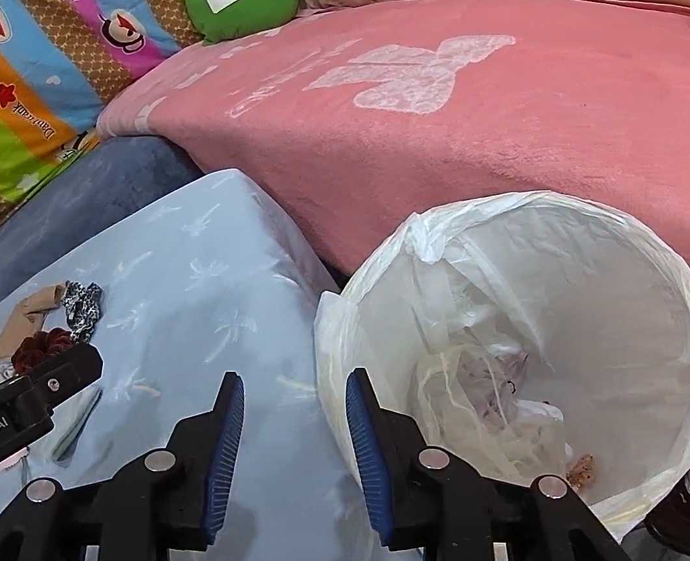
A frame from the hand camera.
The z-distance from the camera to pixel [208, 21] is 100.3 centimeters.
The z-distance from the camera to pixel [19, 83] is 66.7 centimeters.
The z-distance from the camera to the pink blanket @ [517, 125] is 30.6 centimeters.
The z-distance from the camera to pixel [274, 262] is 33.4 centimeters.
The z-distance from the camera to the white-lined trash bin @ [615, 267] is 25.5 centimeters.
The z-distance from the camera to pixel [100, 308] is 35.8 centimeters.
